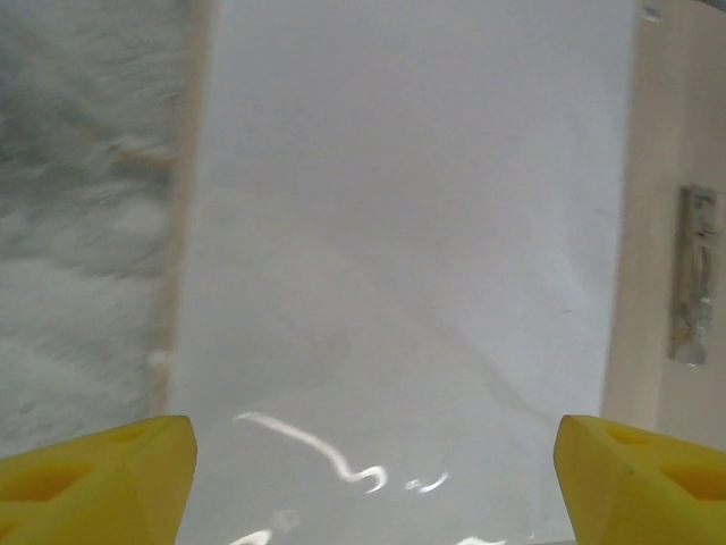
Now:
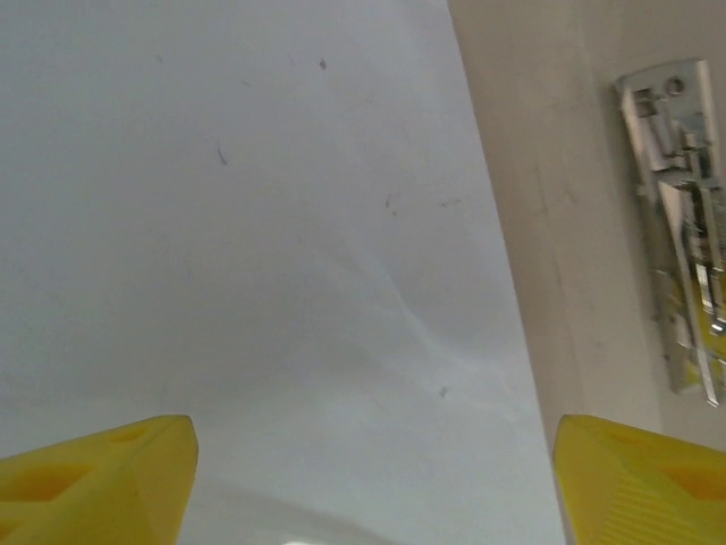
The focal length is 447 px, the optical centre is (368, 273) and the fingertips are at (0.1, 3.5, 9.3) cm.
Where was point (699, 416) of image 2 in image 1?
[683, 373]
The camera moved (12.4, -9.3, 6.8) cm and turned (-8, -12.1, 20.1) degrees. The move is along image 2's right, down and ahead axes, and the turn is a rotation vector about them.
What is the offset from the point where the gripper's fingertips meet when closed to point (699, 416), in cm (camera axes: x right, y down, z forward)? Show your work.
Match in image 1: (683, 373)
Lens distortion: small
Corrected for the turn = (683, 373) rotated by (8, 12.1, -20.1) degrees = (857, 169)
Shift in y = 169 - 416 = -247 px
Pixels from centre = 169 - 273 = -104 px
Depth = (focal length * move down - pixels from centre * move ahead) / shift = (447 * (-9.3) - (-104) * 6.8) / (-247) = (-4157.1 - (-707.2)) / (-247) = -3449.9 / (-247) = 14.0 cm
Right of the camera ≈ 10.5 cm
Down from the camera ≈ 4.6 cm
Offset = (right, down, depth) - fingertips = (10.5, 4.6, 14.0) - (0.1, 3.5, 9.3) = (10.4, 1.1, 4.7) cm
Would the fingertips close on that exact spot? no
